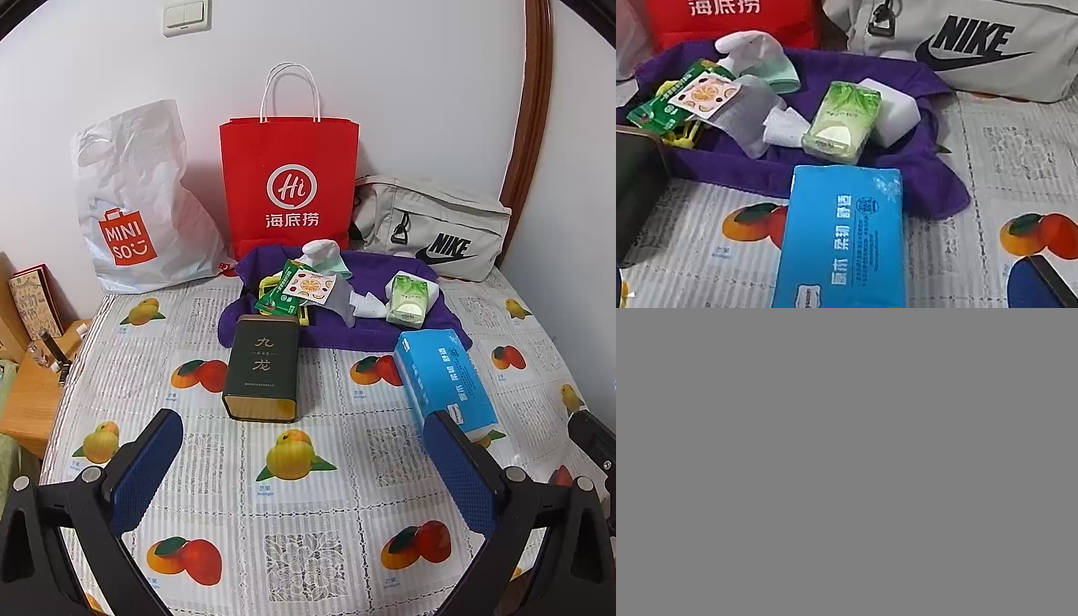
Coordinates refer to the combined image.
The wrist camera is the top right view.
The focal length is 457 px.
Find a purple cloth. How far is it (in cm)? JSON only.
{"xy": [929, 172], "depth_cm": 39.1}
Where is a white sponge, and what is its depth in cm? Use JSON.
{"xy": [899, 114], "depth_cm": 43.4}
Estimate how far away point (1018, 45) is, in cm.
48.8
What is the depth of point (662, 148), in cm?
41.7
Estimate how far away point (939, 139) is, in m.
0.474
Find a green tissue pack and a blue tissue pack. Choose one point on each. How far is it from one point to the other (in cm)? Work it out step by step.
Green tissue pack: pixel (843, 119), depth ≈ 40.8 cm
Blue tissue pack: pixel (843, 266), depth ≈ 29.2 cm
Offset across the image ≈ 9.8 cm
Depth offset = 40.8 − 29.2 = 11.6 cm
Distance = √(offset across the image² + depth offset²) = √(9.8² + 11.6²) = 15.2 cm
